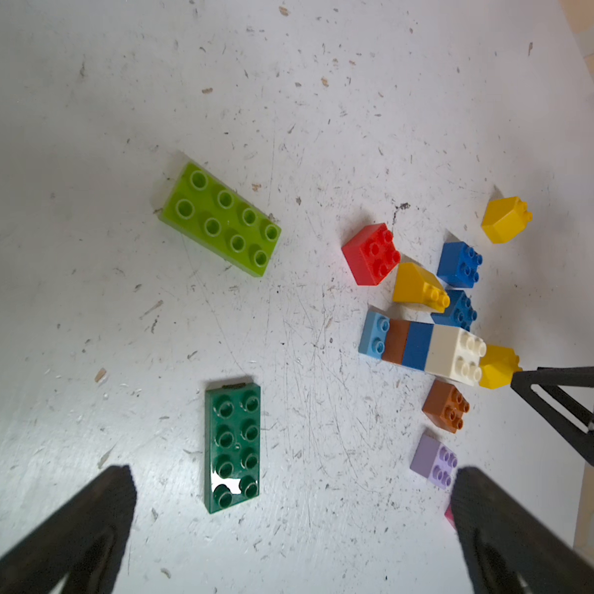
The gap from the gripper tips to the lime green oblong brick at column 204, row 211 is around 13 centimetres.
